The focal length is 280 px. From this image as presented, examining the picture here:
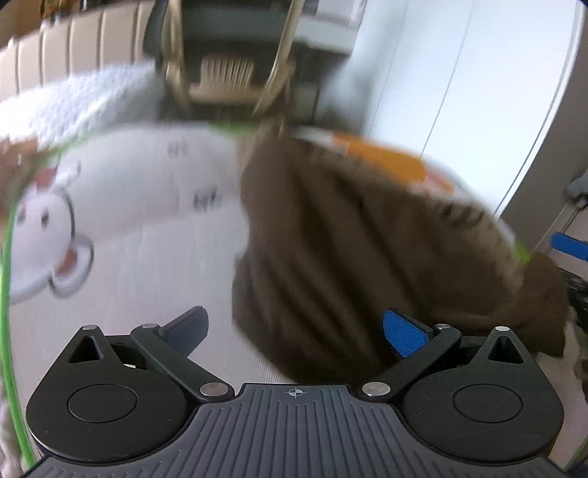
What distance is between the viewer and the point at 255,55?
0.84 m

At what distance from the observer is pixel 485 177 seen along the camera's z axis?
2.049ft

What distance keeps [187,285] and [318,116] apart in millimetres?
1830

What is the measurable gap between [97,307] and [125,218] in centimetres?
10.1

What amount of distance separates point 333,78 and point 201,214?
5.207 feet

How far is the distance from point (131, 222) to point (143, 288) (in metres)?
0.08

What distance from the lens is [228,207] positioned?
28.0 centimetres

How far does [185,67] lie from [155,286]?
3.152 ft

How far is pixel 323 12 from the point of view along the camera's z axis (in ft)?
3.73

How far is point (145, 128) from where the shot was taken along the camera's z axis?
0.35 m

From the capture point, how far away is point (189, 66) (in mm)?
808

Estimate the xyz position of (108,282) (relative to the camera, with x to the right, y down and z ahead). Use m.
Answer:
(-0.167, 0.037, 0.201)

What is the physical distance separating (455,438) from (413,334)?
0.206ft

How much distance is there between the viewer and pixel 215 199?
283 mm

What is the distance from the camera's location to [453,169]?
2.447 ft

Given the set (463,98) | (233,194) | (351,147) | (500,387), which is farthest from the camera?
(463,98)

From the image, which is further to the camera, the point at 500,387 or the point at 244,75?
the point at 244,75

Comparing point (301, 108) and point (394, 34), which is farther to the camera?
point (301, 108)

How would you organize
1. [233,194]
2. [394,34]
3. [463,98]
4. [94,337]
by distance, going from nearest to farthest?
[94,337], [233,194], [463,98], [394,34]

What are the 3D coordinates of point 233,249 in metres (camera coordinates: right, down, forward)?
(-0.057, 0.007, 0.250)

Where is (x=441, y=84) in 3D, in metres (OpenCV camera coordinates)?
(0.500, -0.540, 0.713)

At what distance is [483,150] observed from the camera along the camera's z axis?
613 mm
